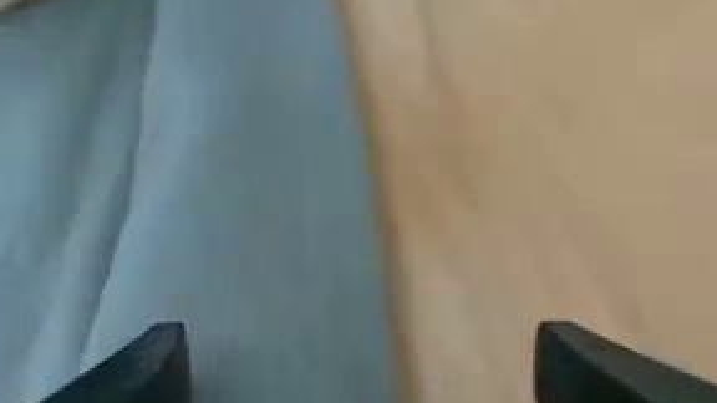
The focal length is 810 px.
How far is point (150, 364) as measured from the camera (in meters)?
0.09

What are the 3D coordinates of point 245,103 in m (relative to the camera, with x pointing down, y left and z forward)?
(-0.022, 0.026, 0.182)

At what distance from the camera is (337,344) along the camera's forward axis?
154 millimetres

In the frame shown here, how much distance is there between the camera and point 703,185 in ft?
0.54

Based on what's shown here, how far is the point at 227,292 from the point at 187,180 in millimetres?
28

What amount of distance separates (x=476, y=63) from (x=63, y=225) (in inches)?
4.52

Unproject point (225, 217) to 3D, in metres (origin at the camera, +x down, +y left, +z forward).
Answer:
(0.003, 0.027, 0.163)

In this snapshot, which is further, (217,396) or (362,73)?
(362,73)

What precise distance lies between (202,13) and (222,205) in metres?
0.06

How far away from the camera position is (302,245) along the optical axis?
0.17m

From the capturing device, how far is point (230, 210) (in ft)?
0.54

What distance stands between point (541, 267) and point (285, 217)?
0.172 feet

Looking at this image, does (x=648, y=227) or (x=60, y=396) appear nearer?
(x=60, y=396)

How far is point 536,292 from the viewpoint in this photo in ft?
0.53

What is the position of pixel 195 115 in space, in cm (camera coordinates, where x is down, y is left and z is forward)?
(-1.9, 3.6, 17.7)

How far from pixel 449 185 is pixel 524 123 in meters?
0.02

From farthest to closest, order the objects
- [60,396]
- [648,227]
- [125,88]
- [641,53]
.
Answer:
[125,88] → [641,53] → [648,227] → [60,396]

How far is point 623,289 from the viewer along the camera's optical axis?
0.16m

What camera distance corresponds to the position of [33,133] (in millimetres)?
235

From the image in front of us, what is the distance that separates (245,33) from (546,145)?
0.247 ft

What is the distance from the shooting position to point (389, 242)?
0.18 metres

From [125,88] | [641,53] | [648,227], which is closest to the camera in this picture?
[648,227]
